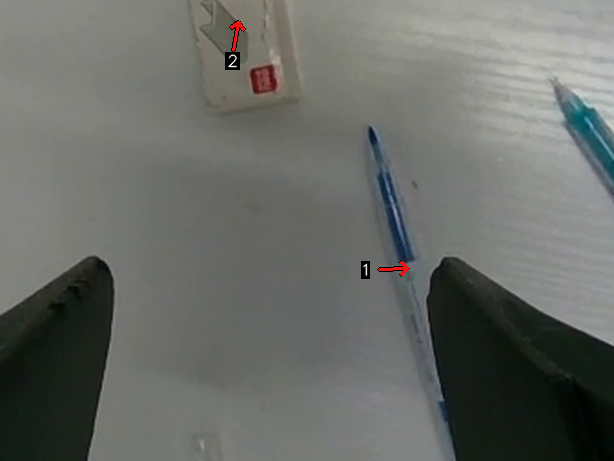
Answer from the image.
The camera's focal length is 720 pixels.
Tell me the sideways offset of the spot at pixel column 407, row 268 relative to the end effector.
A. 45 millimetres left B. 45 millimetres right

B.

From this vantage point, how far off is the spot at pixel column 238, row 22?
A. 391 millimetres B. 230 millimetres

B.

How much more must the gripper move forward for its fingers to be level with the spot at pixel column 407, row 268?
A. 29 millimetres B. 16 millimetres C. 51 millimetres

C.

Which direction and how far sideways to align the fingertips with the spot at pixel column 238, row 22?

10 millimetres left

